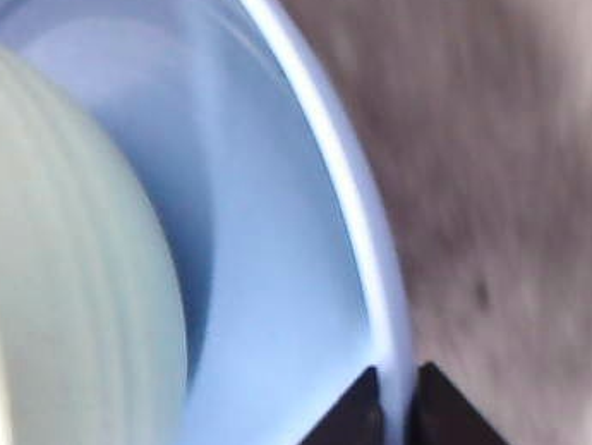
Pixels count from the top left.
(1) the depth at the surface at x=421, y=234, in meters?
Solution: The camera is separated from the surface at x=421, y=234 by 0.142 meters.
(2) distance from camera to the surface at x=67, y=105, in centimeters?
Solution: The surface at x=67, y=105 sits 14.9 centimeters from the camera.
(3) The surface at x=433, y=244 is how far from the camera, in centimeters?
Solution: From where the picture was taken, the surface at x=433, y=244 is about 14.1 centimeters away.
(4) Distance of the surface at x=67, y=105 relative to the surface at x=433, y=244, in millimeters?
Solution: The distance from the surface at x=433, y=244 to the surface at x=67, y=105 is 72 millimeters.
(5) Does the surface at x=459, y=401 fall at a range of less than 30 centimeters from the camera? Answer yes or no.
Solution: yes
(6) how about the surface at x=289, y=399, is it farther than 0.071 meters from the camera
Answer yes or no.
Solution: yes
